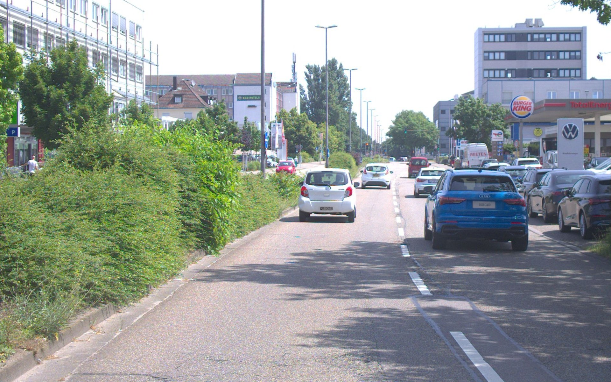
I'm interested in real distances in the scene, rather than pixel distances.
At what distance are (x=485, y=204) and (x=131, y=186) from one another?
8618 mm

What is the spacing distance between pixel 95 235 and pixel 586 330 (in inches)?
201

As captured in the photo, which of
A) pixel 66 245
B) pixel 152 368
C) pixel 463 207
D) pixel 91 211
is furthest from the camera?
pixel 463 207

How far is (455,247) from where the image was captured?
67.7ft

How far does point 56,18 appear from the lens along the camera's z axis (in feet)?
222

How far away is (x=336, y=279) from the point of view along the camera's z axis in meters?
15.8

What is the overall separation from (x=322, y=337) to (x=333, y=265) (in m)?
7.75

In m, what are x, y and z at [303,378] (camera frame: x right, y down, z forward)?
(0.00, 1.45, 8.32)

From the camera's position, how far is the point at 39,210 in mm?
10994

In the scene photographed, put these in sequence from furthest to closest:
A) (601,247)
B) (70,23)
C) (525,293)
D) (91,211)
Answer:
1. (70,23)
2. (601,247)
3. (525,293)
4. (91,211)

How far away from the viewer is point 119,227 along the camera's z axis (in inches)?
466

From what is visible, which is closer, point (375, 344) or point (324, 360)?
point (324, 360)

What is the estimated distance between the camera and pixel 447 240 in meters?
20.5

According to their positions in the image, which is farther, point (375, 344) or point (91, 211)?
point (91, 211)

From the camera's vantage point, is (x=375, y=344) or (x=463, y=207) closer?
(x=375, y=344)

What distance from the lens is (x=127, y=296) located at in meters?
11.4

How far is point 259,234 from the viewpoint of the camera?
25359 mm

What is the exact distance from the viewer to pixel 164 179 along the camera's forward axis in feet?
47.8

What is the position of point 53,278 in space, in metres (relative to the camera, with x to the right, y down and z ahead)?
(-2.20, 0.80, 9.60)

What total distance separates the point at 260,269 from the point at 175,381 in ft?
30.2

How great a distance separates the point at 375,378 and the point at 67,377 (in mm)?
2314

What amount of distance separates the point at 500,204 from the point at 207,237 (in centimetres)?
542

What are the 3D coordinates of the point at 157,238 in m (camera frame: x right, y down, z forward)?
(-1.64, 0.58, 12.23)
